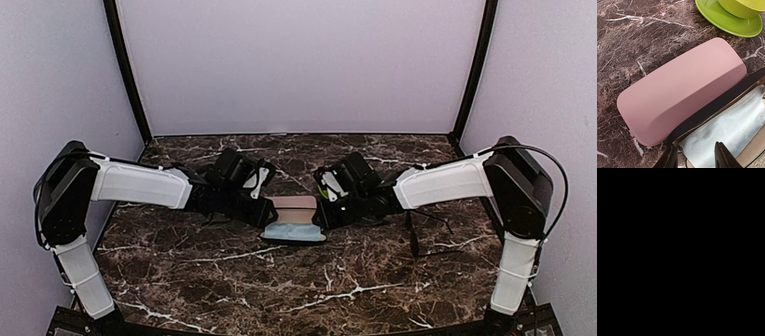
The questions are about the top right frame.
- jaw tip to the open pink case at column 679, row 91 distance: 6.0 centimetres
